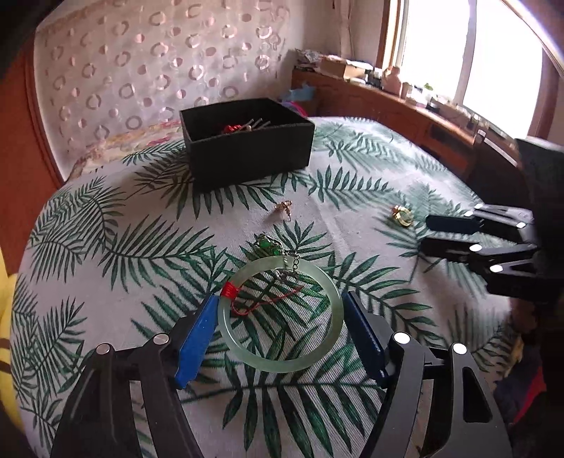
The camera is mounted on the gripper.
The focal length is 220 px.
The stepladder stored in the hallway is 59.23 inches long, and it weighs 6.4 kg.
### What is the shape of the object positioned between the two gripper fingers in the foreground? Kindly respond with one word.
Circular

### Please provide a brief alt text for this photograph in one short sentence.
A robotic gripper holds a pale ring above a leaf-patterned table bearing a black box.

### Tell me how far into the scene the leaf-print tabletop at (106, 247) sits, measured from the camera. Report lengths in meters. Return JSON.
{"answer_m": 0.150}

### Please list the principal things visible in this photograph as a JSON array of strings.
["leaf-patterned tabletop", "black open box", "pale ring", "small trinkets", "black gripper fingers", "wooden cabinet", "patterned curtain"]

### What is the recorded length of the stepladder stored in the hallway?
59.23 inches

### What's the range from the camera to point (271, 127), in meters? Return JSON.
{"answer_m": 0.181}

